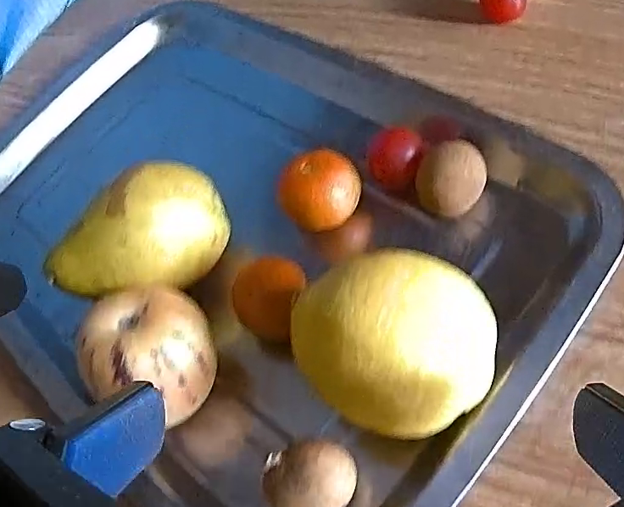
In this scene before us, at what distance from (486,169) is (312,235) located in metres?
0.076

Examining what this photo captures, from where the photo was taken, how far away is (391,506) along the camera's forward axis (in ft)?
0.617

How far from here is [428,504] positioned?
176mm

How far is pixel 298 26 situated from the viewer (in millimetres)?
337

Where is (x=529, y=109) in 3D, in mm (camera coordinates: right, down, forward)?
(96, -64, 265)

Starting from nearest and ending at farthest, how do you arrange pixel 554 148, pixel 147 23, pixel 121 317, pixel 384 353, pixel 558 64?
pixel 384 353 < pixel 121 317 < pixel 554 148 < pixel 558 64 < pixel 147 23

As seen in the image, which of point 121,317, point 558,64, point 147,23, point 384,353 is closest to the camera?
point 384,353

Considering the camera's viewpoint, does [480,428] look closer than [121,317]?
Yes

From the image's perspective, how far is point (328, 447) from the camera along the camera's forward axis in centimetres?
18.7

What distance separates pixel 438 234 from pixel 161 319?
109 millimetres

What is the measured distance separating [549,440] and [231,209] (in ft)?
0.531

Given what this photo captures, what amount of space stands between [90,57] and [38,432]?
0.996ft

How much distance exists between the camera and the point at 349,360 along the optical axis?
0.577 ft

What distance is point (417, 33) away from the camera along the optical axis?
1.018 feet

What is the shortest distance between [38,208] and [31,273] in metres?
0.040

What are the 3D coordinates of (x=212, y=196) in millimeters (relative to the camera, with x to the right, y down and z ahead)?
(-38, -21, 238)

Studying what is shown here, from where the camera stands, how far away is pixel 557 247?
0.223 meters

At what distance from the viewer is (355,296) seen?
0.586 ft

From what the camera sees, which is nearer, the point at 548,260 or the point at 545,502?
the point at 545,502

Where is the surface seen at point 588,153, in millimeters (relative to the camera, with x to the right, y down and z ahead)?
(115, -41, 244)

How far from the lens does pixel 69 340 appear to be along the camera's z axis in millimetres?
256

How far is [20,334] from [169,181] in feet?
0.314
